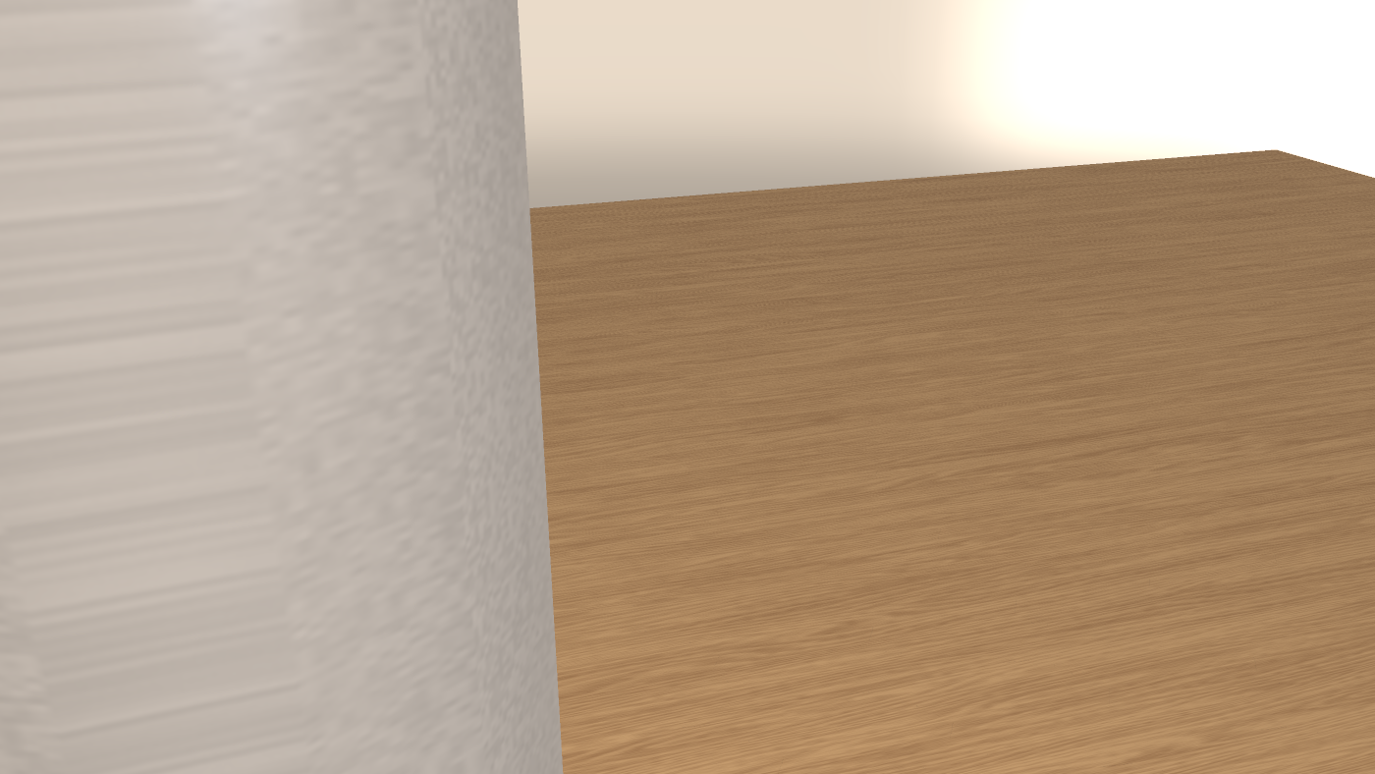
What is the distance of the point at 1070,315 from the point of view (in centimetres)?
365.6

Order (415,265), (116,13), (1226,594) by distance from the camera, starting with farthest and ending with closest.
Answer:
(1226,594) → (415,265) → (116,13)

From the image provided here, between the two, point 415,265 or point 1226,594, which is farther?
point 1226,594

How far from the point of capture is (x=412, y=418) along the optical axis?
4.38 inches

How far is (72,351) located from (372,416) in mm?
23

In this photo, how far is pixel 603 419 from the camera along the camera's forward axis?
2985 mm

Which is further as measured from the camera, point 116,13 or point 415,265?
point 415,265

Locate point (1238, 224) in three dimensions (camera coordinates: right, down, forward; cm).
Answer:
(188.5, -55.5, 454.5)

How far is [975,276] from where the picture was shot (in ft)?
13.084

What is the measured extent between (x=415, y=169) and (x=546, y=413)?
9.621 ft

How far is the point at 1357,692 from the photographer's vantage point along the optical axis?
2027 millimetres

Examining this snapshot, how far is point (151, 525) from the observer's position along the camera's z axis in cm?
10.1

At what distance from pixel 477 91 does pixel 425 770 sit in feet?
0.204

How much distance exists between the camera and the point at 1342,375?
10.648 ft

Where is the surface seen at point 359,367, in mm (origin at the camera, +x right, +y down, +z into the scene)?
(-26, -2, 106)

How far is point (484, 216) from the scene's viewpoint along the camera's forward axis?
0.116m

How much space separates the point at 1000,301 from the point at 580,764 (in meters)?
2.305

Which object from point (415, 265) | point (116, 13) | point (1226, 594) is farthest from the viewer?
point (1226, 594)

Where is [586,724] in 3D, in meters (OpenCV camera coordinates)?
(-0.148, 0.495, 1.951)

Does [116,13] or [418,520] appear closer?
[116,13]

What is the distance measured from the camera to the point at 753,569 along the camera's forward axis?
7.777 ft

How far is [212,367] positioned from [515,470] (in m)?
0.037

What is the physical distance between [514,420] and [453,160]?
0.028m
